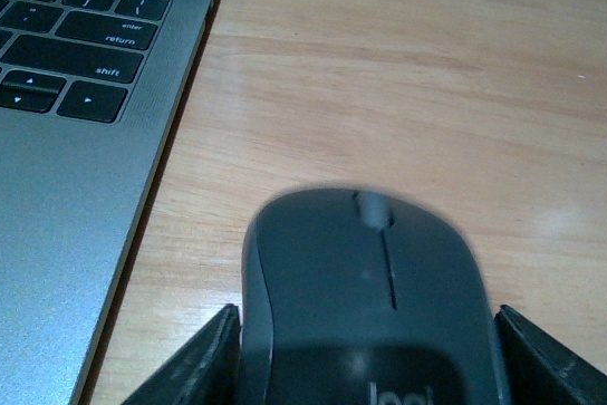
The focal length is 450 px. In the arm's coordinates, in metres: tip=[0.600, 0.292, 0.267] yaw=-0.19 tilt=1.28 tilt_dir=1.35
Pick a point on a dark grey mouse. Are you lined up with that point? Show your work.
Dark grey mouse: pixel (366, 318)
Spot straight below the gripper: (362, 322)
Error right in the image ≈ -0.003 m
Error up in the image ≈ -0.008 m
Image right, in the arm's axes = (cos(yaw), sin(yaw)) = (cos(-0.19), sin(-0.19)) = (0.982, -0.189)
Image up, in the arm's axes = (-sin(yaw), cos(yaw)) = (0.189, 0.982)
Move = error right * image right + error up * image up = -0.003 * (0.982, -0.189) + (-0.008) * (0.189, 0.982) = (-0.004, -0.007) m
New position = tip + move = (0.600, 0.292) + (-0.004, -0.007) = (0.596, 0.285) m
Distance to move = sqrt((-0.004)^2 + (-0.007)^2) = 0.008 m
Lined up (within 0.02 m)? 0.008 < 0.02, so yes
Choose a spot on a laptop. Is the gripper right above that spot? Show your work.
Laptop: pixel (49, 173)
Spot straight below the gripper: (362, 322)
Error right in the image ≈ -0.083 m
Error up in the image ≈ 0.036 m
Image right, in the arm's axes = (cos(yaw), sin(yaw)) = (cos(-0.19), sin(-0.19)) = (0.982, -0.189)
Image up, in the arm's axes = (-sin(yaw), cos(yaw)) = (0.189, 0.982)
Move = error right * image right + error up * image up = -0.083 * (0.982, -0.189) + 0.036 * (0.189, 0.982) = (-0.075, 0.051) m
New position = tip + move = (0.600, 0.292) + (-0.075, 0.051) = (0.525, 0.343) m
Distance to move = sqrt((-0.075)^2 + 0.051^2) = 0.091 m
Lined up (within 0.02 m)? 0.091 >= 0.02, so no
